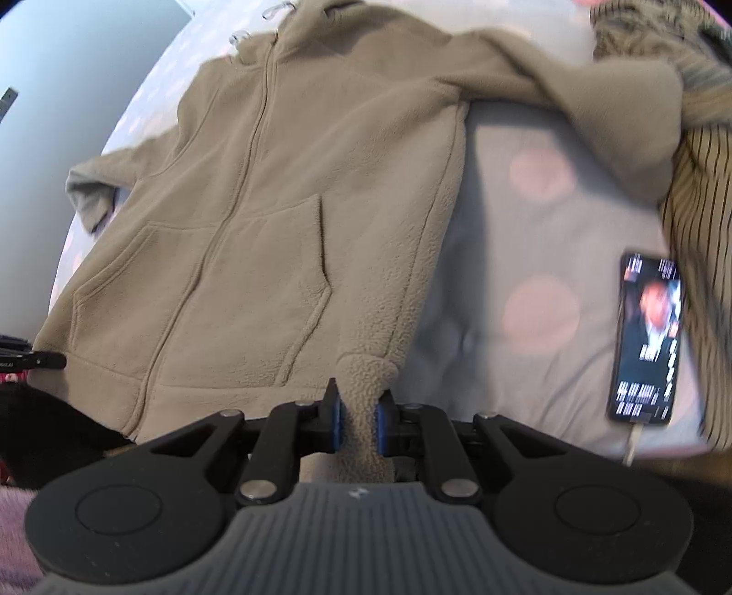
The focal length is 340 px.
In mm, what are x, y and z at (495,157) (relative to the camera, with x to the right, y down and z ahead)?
(138, -159, 315)

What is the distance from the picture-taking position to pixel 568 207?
0.916ft

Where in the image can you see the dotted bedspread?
(540, 229)

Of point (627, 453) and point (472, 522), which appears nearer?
point (472, 522)

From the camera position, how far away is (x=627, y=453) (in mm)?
215

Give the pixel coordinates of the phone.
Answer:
[648,337]

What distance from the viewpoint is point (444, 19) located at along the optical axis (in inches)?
16.01

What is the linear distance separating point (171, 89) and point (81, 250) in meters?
0.497

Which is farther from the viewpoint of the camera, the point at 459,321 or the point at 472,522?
the point at 459,321

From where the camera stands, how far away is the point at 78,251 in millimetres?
633

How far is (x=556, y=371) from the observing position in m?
0.259

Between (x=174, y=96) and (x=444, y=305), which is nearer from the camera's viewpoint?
(x=444, y=305)

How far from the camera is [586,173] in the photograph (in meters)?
0.276

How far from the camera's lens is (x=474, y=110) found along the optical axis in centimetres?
33.7

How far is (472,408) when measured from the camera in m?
0.278

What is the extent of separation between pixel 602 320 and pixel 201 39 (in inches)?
49.98

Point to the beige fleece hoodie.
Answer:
[284, 192]

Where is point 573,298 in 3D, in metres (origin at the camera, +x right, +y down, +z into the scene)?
(0.189, -0.010, 0.267)

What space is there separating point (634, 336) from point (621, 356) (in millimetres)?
22
